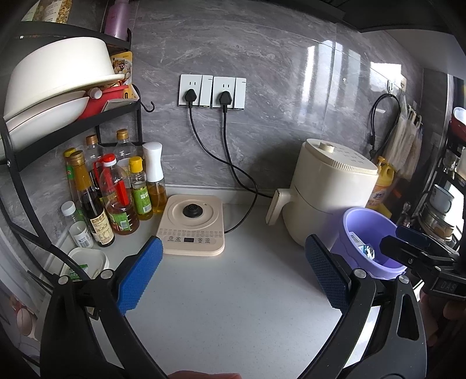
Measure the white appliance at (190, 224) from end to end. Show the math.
Actual size ≈ 17.0 cm
Edges: (159, 224), (223, 226)
Size in pixels = √((223 - 159)² + (226 - 224)²) = 64 px
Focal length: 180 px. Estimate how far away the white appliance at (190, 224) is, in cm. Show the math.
Distance from the camera = focal length · actual size / size in pixels = 180 · 17.0 / 64 = 47.8 cm
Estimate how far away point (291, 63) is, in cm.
38.9
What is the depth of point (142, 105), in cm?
39.3
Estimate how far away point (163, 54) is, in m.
0.350
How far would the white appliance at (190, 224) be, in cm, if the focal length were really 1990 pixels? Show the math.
Distance from the camera = focal length · actual size / size in pixels = 1990 · 17.0 / 64 = 528.6 cm
